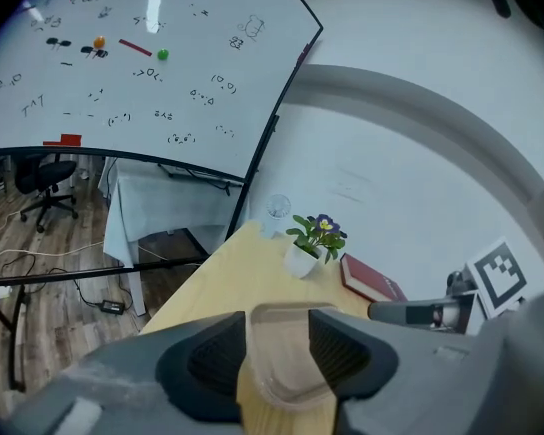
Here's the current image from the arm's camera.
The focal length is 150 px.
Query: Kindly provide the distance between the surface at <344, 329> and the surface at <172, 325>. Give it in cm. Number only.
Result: 17.6
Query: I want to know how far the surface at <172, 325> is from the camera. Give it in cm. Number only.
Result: 12.5
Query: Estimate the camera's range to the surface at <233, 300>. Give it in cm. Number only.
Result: 19.6
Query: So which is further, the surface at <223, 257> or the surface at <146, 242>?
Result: surface at <146, 242>
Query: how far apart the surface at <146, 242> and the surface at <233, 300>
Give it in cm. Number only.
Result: 138.4
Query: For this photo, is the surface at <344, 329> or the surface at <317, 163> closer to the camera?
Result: surface at <344, 329>
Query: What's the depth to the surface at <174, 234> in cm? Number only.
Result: 136.7
